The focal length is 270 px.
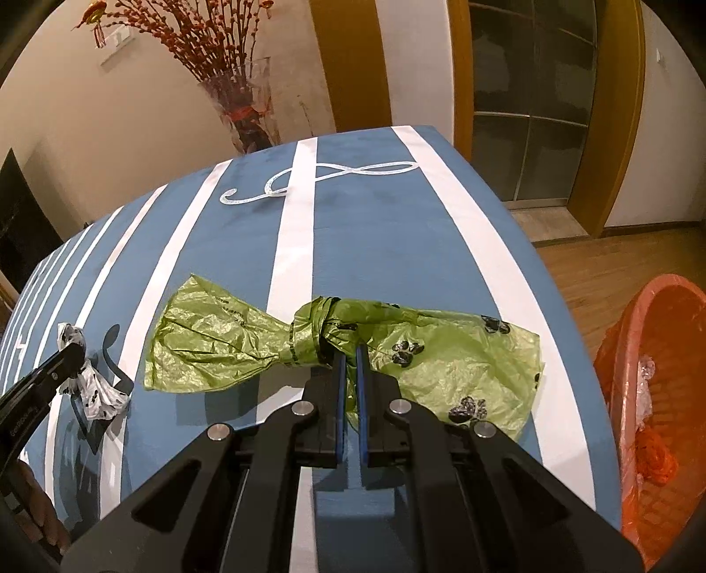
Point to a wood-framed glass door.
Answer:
[538, 110]

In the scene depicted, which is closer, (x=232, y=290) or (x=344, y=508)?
(x=344, y=508)

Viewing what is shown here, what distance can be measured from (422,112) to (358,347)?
31.05 inches

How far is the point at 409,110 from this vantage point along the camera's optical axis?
65.5cm

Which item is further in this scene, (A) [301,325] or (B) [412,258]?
(B) [412,258]

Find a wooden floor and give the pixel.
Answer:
[587, 260]

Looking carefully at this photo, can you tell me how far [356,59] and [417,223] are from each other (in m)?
0.636

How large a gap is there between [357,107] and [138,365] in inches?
29.79

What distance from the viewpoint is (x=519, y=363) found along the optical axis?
0.103 meters

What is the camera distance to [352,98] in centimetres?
61.4

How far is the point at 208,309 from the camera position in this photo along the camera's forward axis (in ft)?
0.422

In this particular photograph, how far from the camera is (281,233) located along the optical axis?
204 mm

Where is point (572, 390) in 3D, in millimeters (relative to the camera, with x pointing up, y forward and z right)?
(-53, 96, 112)

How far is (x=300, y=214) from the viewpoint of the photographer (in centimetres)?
21.7

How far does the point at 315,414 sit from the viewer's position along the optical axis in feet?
0.244

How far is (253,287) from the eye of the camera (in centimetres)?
17.2

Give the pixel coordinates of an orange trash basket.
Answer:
(652,334)

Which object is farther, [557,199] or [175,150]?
[557,199]

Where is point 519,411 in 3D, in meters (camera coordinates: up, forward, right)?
(-0.053, 0.090, 0.070)

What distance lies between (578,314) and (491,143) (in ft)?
2.811

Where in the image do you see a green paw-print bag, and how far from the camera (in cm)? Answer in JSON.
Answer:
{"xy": [247, 339], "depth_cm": 12.0}
